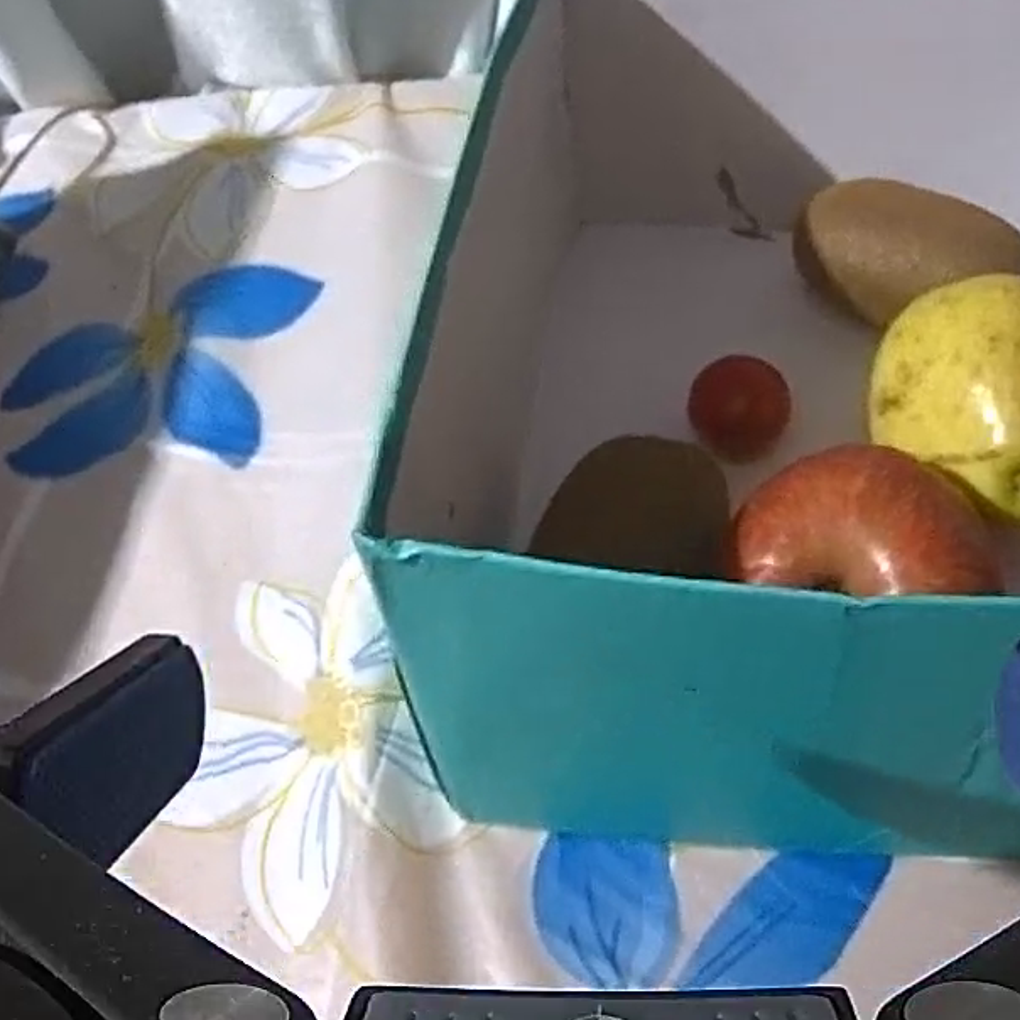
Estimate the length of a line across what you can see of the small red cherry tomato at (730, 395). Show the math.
Real size: about 2.7 cm
Edges: (703, 368), (776, 441)
Apparent size = sqrt((776 - 703)^2 + (441 - 368)^2) = 103 px
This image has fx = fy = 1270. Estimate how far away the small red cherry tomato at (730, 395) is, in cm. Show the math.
Distance from the camera = focal length * real size / apparent size = 1270 * 2.7 / 103 = 33.3 cm
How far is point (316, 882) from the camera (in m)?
0.259
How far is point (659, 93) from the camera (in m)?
0.368
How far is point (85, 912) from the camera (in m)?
0.071
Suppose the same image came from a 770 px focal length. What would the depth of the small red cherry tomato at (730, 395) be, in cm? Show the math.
Distance from the camera = focal length * real size / apparent size = 770 * 2.7 / 103 = 20.2 cm
